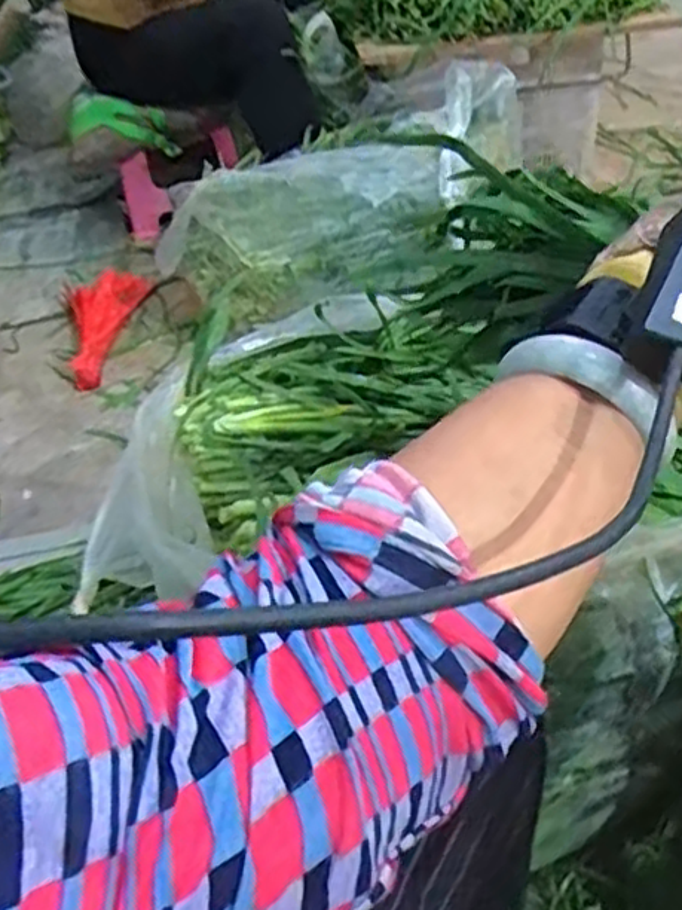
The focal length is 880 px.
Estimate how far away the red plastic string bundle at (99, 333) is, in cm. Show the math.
Edge pixels: (138, 275), (76, 389)
Actual span ≈ 21.6 cm
Apparent span = √((138 - 76)² + (389 - 275)²) = 130 px
Depth = focal length · actual span / apparent span = 880 · 21.6 / 130 = 146.2 cm
